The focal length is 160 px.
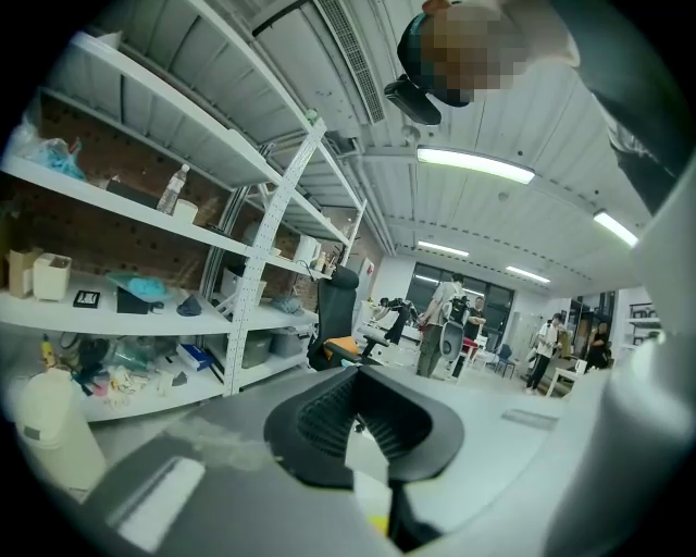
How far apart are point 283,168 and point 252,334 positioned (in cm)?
145.6

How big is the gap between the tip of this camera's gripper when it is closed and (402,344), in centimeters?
414.3

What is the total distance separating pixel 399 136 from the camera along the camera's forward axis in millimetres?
1504

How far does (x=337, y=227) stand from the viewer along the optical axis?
2.52 meters

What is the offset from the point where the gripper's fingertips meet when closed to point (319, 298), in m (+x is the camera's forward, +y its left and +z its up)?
(0.967, 0.227, -0.064)

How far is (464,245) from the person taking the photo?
330.0 centimetres

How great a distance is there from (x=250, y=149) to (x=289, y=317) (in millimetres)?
1101

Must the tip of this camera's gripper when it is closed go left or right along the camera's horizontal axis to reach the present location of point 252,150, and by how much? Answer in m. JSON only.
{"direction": "left", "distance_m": 0.465}

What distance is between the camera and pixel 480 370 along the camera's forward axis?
299.8cm

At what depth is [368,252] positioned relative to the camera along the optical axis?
12.930 feet

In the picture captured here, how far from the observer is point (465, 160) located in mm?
1130

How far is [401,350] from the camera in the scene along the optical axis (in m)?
3.16

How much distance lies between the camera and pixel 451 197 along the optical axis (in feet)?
7.10

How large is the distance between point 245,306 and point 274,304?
55.3 cm

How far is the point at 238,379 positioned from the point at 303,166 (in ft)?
4.47

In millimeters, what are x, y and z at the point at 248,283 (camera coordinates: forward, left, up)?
(772, 540, -12)

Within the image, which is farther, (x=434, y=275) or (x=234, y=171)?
(x=434, y=275)

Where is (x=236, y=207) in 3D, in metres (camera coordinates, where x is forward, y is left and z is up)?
(1.049, 0.890, 0.571)

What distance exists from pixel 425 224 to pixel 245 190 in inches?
128.03

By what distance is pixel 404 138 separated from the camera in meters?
1.51

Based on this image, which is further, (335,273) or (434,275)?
(434,275)

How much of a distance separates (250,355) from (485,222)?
11.975ft

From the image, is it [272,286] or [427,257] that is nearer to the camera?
[272,286]

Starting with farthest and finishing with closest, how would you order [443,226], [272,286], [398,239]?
[398,239] > [443,226] > [272,286]

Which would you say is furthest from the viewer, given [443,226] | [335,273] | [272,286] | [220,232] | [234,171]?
[443,226]

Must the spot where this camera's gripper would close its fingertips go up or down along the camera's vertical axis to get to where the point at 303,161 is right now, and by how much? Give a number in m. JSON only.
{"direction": "up", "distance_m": 0.775}

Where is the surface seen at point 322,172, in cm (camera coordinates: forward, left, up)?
(121.0, 24.7, 90.9)
